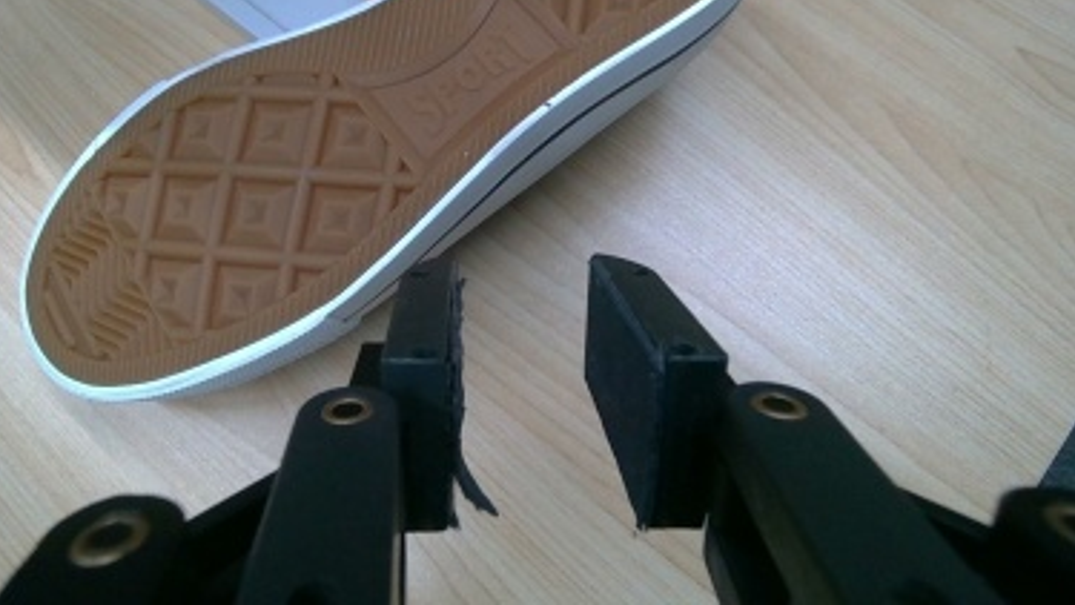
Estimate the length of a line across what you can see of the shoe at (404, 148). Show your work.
Actual size ≈ 7.4 cm
Opposite edges: (338, 19), (452, 241)
Size in pixels = sqrt((452 - 338)^2 + (241 - 19)^2) = 250 px
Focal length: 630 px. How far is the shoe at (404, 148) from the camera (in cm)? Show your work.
Depth = focal length * actual size / size in pixels = 630 * 7.4 / 250 = 18.6 cm
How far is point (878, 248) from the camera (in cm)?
22.1
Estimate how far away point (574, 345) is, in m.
0.216
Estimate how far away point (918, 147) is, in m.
0.232
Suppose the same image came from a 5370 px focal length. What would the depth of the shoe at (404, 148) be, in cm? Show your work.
Depth = focal length * actual size / size in pixels = 5370 * 7.4 / 250 = 159.0 cm
